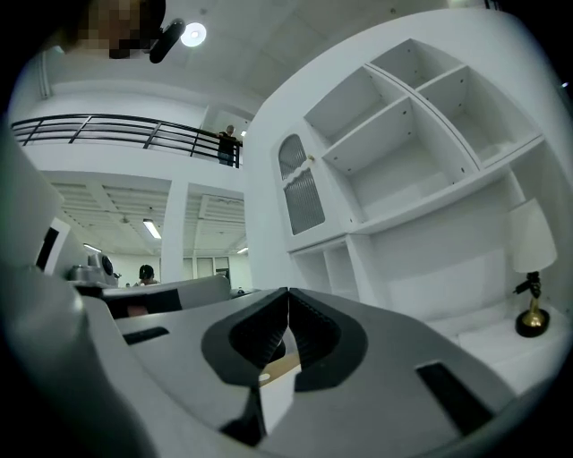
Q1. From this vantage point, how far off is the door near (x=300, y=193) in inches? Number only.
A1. 22.0

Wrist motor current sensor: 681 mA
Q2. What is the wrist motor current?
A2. The wrist motor current is 681 mA.

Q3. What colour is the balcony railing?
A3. Black

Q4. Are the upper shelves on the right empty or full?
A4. Empty

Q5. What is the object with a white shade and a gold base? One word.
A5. Lamp

